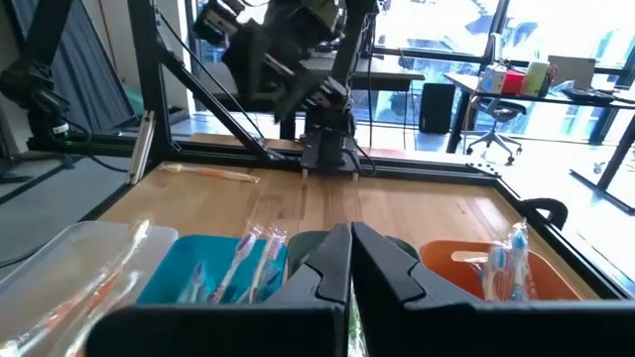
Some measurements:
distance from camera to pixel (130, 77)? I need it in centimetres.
324.0 centimetres

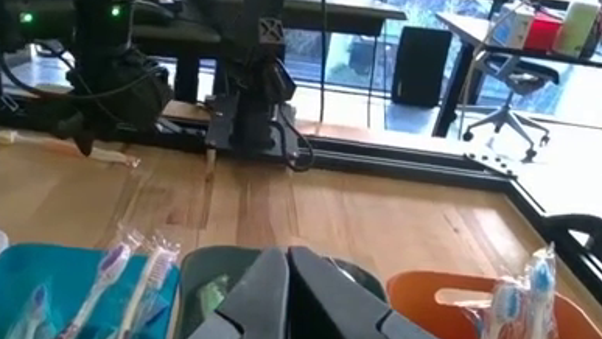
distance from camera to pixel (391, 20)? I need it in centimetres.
118.7 centimetres

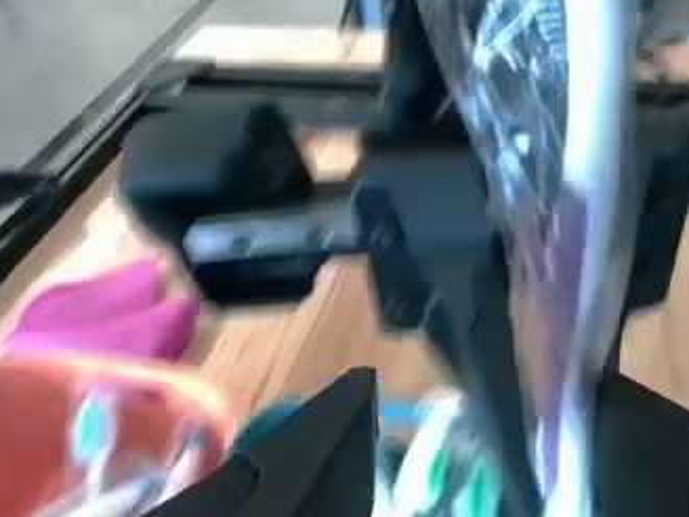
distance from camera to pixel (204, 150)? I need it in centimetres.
17.1 centimetres

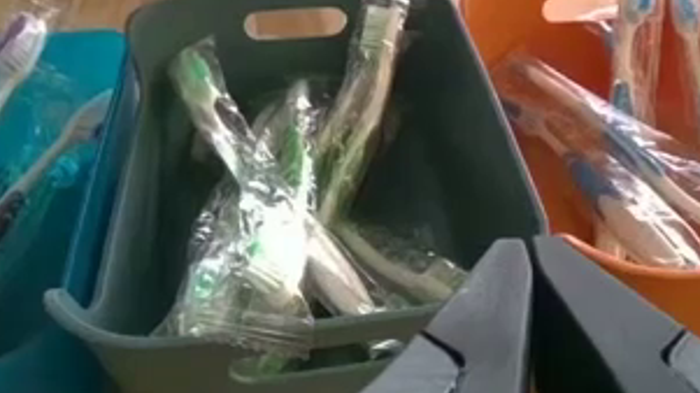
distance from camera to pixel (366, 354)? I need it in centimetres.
21.4 centimetres

